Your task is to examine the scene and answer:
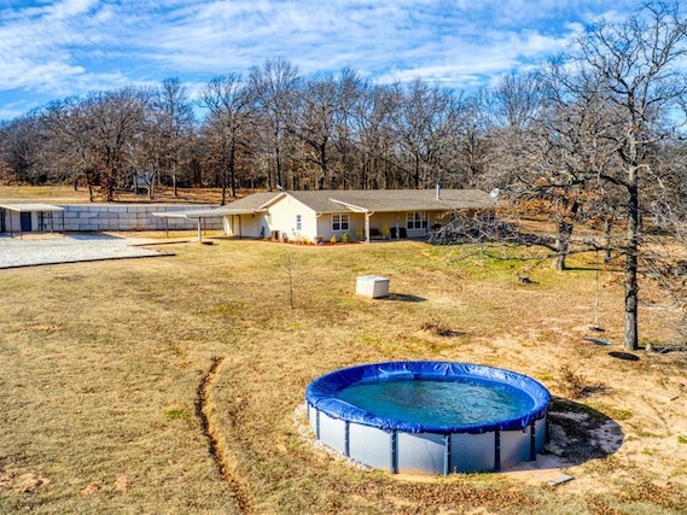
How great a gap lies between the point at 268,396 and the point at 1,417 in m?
5.16

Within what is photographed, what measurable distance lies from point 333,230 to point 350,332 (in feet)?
60.6

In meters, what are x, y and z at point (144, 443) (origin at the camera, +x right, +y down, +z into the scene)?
(-3.55, 3.32, 10.79)

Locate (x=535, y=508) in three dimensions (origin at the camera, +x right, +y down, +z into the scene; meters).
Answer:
(2.79, 3.65, 8.66)

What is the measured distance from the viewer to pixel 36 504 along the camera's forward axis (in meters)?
8.68

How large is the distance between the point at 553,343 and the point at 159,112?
5591 centimetres

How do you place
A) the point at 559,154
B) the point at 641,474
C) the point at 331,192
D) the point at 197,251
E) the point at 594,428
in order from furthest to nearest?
the point at 331,192 > the point at 197,251 > the point at 559,154 > the point at 594,428 > the point at 641,474

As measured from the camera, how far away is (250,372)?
14831 mm

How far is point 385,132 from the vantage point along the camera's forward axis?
57.3 m

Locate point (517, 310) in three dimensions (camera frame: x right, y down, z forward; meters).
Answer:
(6.29, 1.92, 21.53)

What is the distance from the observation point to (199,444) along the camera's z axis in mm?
10813

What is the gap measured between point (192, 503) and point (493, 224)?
10710mm

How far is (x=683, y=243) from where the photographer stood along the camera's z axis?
1173cm

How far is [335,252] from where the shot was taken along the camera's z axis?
105ft

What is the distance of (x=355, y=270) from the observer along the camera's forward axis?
28.0 m

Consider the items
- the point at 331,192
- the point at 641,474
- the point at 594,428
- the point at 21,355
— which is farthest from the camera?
the point at 331,192

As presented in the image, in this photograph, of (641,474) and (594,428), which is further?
(594,428)

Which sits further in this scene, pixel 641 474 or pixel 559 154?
pixel 559 154

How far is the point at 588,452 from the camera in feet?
34.9

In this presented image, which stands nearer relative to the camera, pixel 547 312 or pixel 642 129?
pixel 642 129

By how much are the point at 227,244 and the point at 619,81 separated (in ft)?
82.2

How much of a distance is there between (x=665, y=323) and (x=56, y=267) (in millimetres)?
24850

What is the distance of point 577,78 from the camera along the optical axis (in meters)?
23.4
